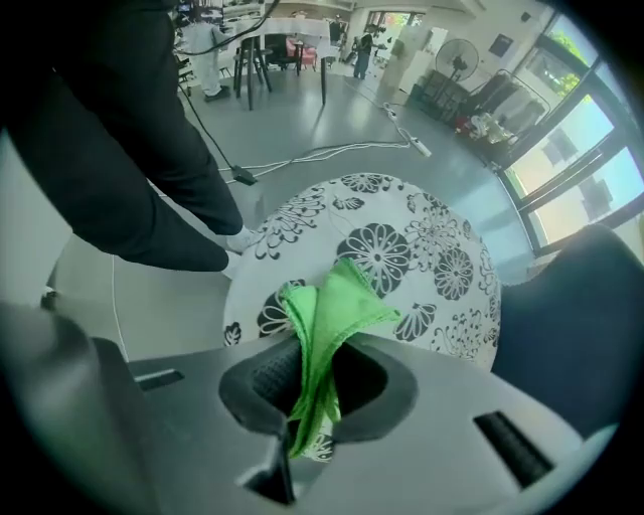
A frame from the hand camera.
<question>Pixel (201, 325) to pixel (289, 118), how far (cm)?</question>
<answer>It comes to 137.7 centimetres.</answer>
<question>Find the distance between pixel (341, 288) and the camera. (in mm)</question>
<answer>Looks like 103 millimetres.</answer>
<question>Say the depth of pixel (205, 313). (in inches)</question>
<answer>It's about 20.8 inches away.</answer>
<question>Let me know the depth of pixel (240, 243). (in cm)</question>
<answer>Maybe 51.4 centimetres.</answer>
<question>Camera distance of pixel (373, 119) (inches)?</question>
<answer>About 40.7 inches.</answer>
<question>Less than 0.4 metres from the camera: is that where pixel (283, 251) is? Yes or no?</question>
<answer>yes</answer>
